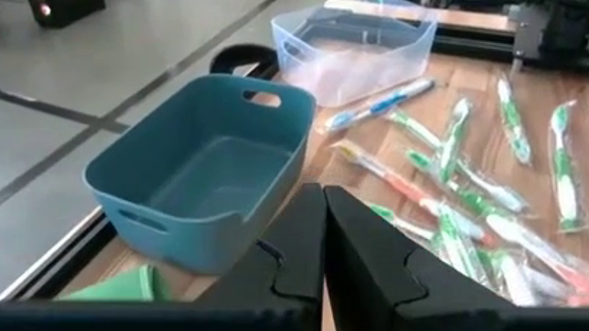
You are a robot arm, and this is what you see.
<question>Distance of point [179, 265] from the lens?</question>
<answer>It's roughly 15.5 inches from the lens.</answer>
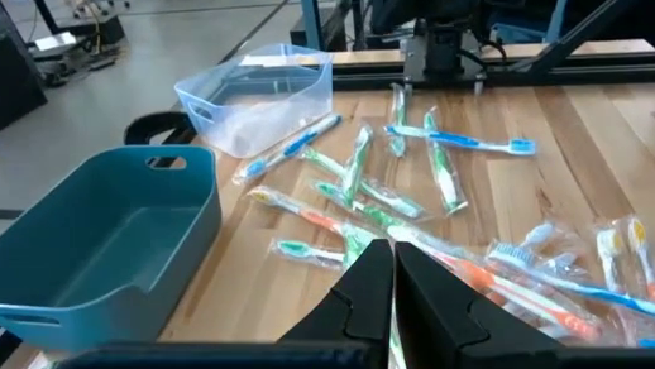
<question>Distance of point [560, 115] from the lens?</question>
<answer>It's roughly 21.1 inches from the lens.</answer>
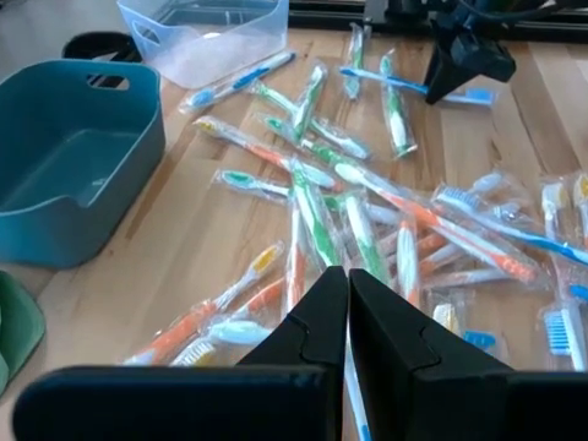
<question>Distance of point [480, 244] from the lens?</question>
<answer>It's roughly 11.4 inches from the lens.</answer>
